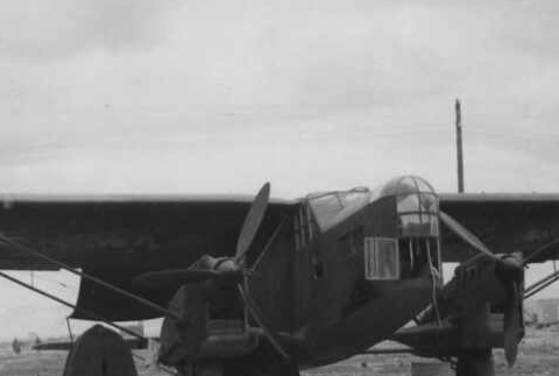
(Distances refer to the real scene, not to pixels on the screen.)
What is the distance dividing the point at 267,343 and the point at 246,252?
2.09 metres

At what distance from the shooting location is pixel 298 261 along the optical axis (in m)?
20.6

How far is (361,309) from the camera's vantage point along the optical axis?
18.7 m

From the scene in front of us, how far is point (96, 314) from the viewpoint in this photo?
24.4 metres

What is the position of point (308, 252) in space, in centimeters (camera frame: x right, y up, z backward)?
(48, -109, -2022)

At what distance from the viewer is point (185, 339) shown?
66.9 feet

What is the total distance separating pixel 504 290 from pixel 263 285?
4.24 m

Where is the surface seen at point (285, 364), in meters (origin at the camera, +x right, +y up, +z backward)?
(0.12, -3.24, -21.73)

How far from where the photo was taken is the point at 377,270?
18.2m

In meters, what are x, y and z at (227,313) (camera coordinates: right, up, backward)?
(-0.89, -2.15, -20.38)

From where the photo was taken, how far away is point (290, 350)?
818 inches

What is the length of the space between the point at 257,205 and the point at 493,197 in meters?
4.93

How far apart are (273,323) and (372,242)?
11.5 ft

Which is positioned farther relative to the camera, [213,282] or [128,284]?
[128,284]

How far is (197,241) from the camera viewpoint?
23155mm

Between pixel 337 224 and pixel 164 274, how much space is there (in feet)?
9.68

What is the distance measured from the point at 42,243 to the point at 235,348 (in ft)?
15.3

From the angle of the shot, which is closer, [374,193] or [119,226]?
[374,193]

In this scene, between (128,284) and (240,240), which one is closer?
(240,240)

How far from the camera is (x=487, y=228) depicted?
23935 millimetres

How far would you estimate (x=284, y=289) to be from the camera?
826 inches
